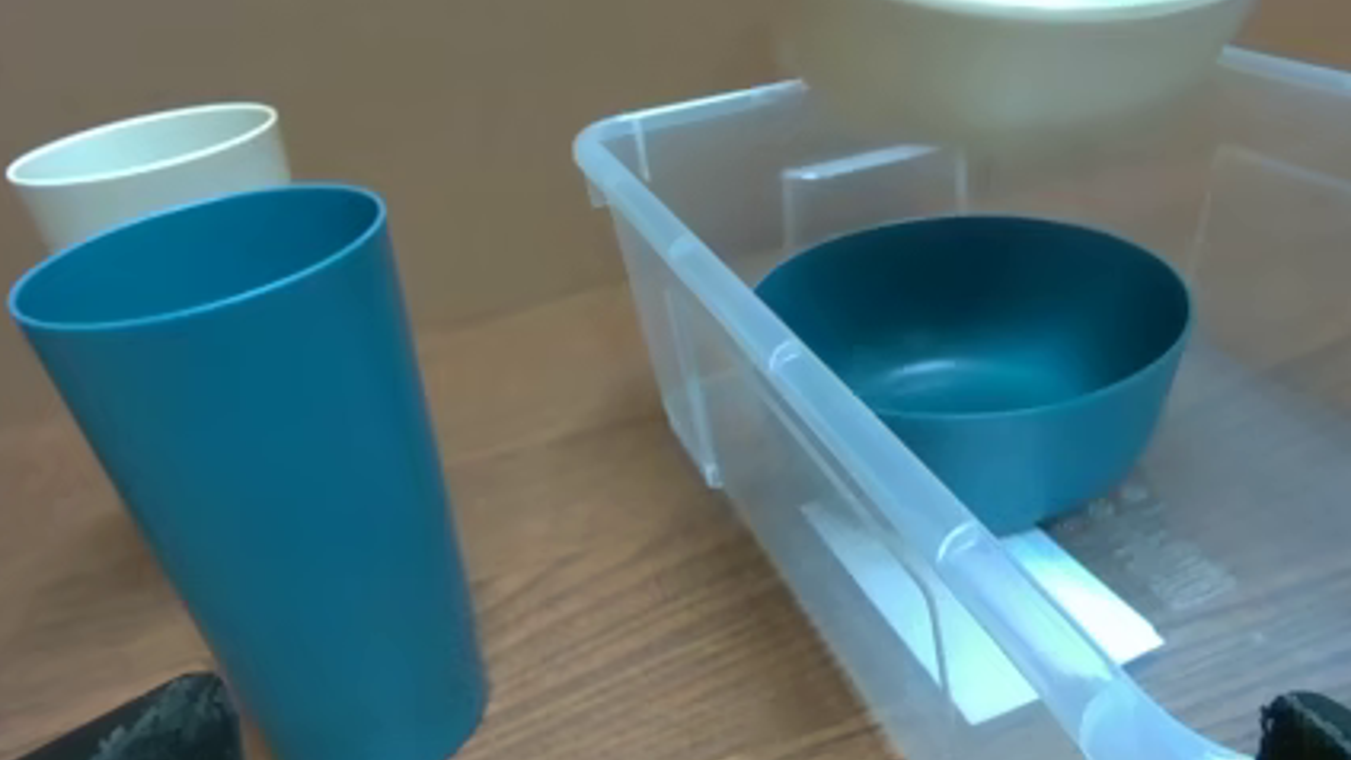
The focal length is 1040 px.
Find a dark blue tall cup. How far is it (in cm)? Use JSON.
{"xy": [215, 324], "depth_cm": 22.9}
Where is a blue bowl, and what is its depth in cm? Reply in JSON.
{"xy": [994, 324], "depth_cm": 46.4}
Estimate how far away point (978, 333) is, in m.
0.47
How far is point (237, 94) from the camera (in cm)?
51.7
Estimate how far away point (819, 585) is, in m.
0.33
